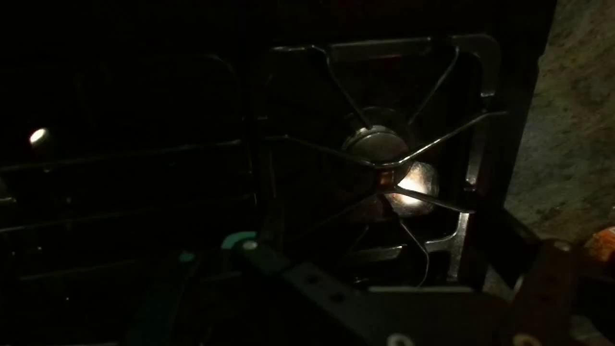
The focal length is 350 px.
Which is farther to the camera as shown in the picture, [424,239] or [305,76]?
[424,239]

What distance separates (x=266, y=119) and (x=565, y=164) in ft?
1.228

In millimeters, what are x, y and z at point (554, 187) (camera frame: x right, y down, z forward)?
(310, 17, 446)

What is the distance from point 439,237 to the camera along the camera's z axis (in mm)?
399

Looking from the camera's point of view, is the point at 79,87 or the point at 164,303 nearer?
the point at 164,303

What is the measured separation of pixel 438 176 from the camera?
1.271 ft

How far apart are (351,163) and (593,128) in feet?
1.010

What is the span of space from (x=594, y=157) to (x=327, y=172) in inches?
13.67

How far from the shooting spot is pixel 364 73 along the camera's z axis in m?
0.314

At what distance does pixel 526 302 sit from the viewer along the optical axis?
81 mm

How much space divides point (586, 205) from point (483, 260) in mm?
165

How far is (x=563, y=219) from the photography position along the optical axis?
0.477 meters

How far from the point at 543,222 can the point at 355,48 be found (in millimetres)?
373

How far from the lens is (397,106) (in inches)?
13.31

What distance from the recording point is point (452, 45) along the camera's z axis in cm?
28.8

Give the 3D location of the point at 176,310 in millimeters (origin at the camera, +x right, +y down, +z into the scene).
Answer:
(-32, 33, 85)

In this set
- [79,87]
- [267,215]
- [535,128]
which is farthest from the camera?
[535,128]

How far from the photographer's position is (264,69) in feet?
0.921

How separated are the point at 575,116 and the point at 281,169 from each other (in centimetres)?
34.0

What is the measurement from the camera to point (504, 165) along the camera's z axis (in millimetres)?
388

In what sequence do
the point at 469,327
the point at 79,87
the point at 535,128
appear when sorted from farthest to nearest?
the point at 535,128 → the point at 79,87 → the point at 469,327

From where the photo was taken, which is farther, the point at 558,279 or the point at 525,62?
the point at 525,62

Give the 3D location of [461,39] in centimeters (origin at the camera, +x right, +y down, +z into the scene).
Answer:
(12.6, -11.2, 29.3)
